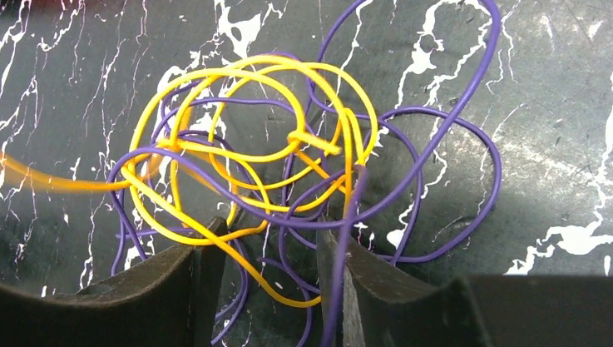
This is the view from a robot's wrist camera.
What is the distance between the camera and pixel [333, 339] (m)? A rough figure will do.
Looks like 0.11 m.

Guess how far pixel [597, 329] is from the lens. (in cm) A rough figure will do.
3 cm or so.

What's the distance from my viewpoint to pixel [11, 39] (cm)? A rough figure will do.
Depth: 29 cm.

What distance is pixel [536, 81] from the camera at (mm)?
Approximately 126 mm.

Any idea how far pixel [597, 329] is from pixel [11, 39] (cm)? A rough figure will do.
It's about 39 cm.

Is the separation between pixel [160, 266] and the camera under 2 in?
No

